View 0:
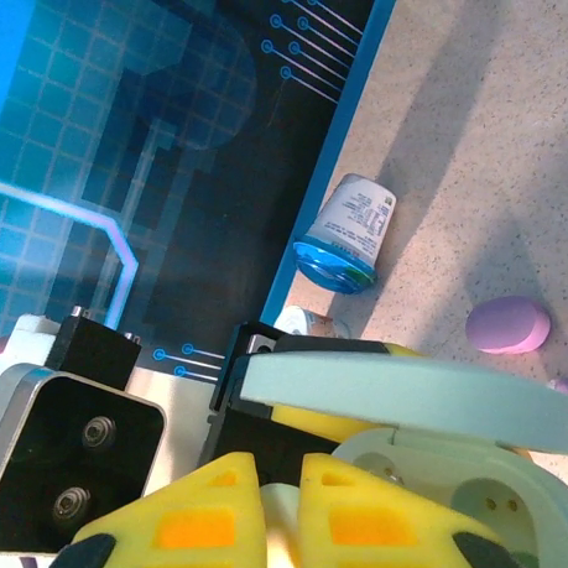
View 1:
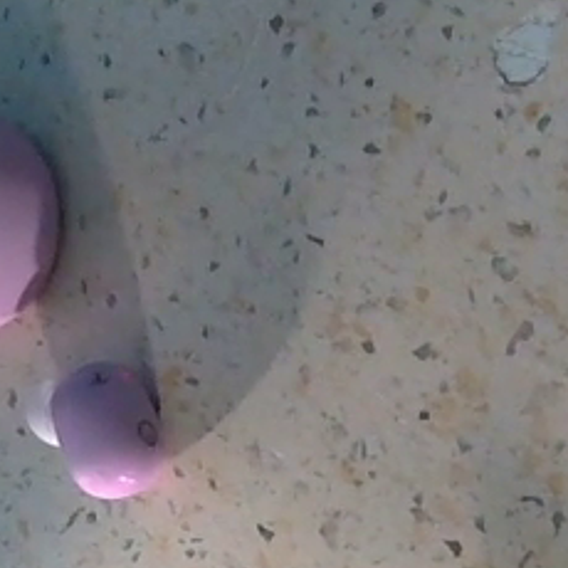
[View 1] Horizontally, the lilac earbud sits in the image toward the left.
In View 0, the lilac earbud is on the right.
